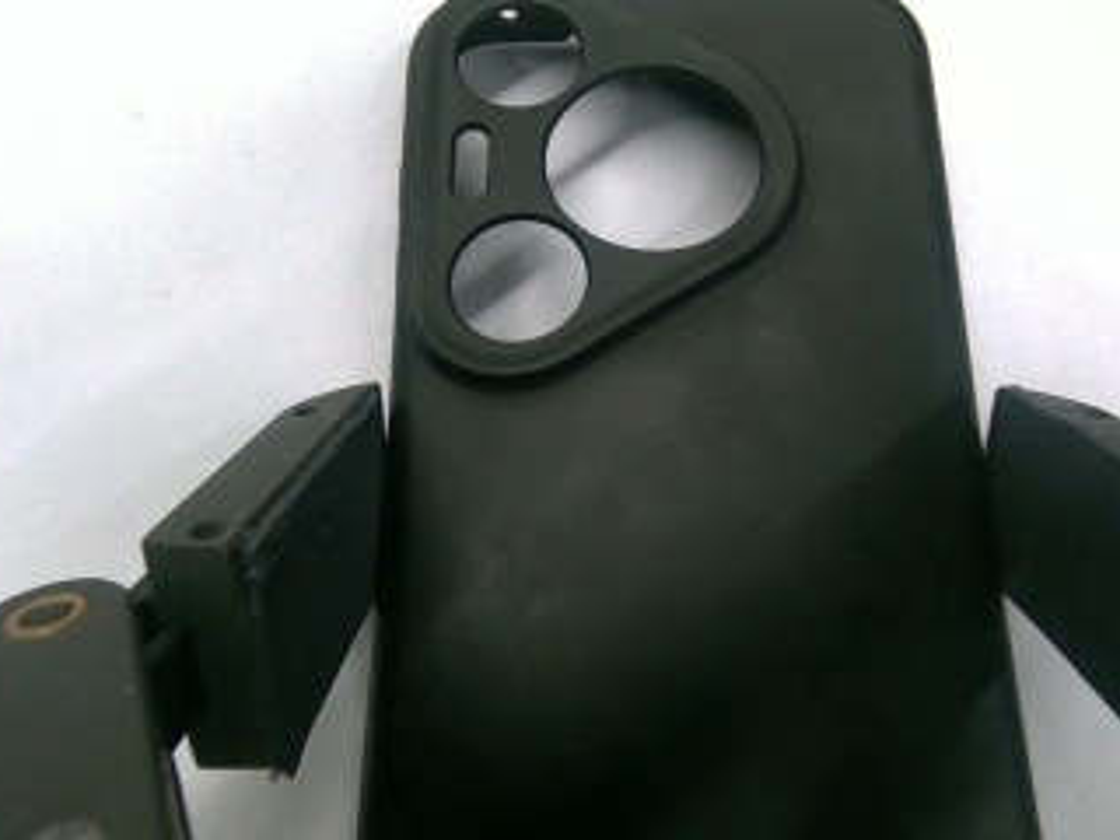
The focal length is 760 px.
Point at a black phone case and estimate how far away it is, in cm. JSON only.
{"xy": [694, 631], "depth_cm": 8.1}
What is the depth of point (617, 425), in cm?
9.7
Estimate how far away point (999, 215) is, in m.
0.12
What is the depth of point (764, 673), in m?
0.08
